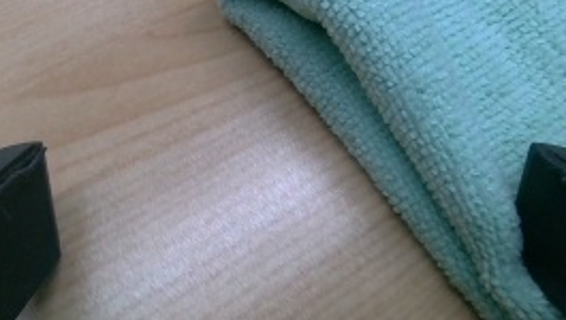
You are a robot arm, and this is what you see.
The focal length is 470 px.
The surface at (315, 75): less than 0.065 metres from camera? No
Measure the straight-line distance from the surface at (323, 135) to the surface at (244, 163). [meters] 0.020
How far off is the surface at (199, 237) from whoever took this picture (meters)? 0.097
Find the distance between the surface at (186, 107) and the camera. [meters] 0.109
